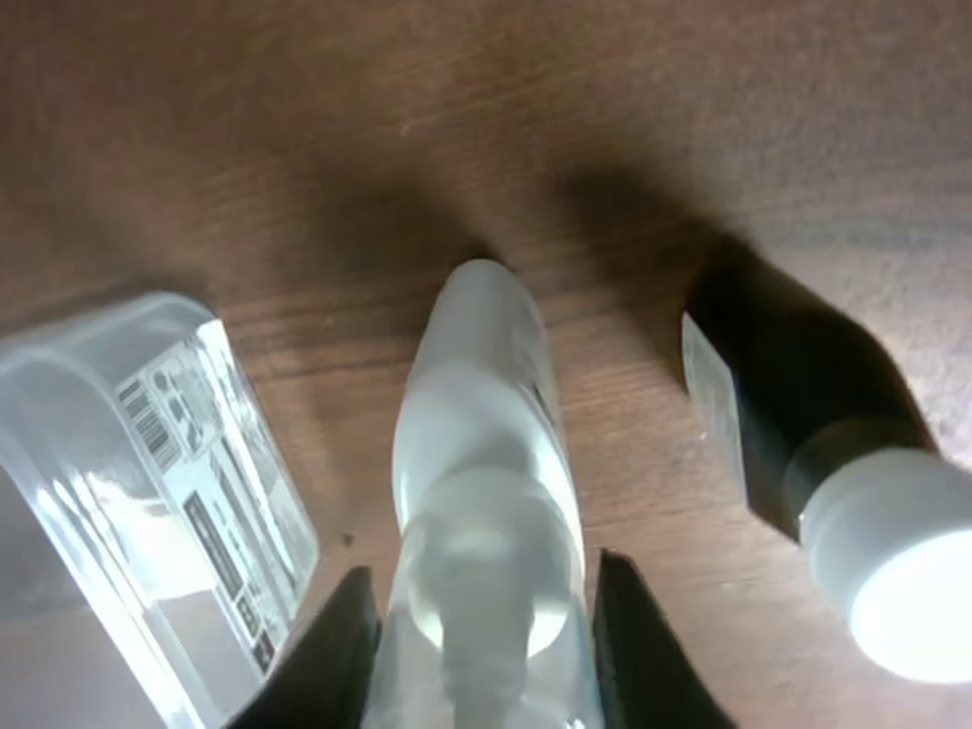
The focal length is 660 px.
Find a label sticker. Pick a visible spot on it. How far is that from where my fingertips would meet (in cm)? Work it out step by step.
Where the fingertips would meet: pixel (446, 603), depth ~ 9.5 cm
Label sticker: pixel (707, 373), depth ~ 16.3 cm
Forward = object depth - fingertip depth = 16.3 - 9.5 = 6.8 cm
Right of the fingertips ~ 6.5 cm
Down from the fingertips ~ -3.2 cm
Total distance = sqrt(forward**2 + right**2 + down**2) = sqrt(6.8**2 + 6.5**2 + (-3.2)**2) = 9.9 cm
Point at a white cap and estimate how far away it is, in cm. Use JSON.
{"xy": [942, 574], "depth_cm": 9.1}
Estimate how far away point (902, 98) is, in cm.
16.7
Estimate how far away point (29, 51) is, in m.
0.19
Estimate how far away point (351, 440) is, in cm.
22.3
